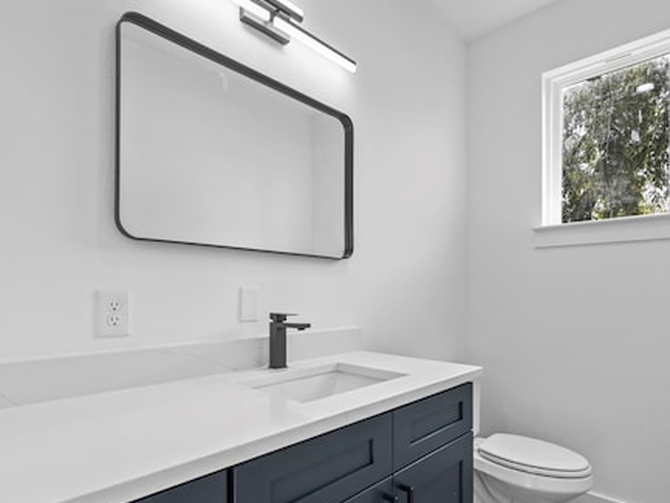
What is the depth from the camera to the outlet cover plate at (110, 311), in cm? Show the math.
Edges: (111, 290), (111, 337)
True span parallel to the image plane ≈ 11.9 cm
Span in the image = 337 - 290 = 47 px
Focal length ≈ 440 px
Distance from the camera = focal length × true span / span in the image = 440 × 11.9 / 47 = 111.4 cm
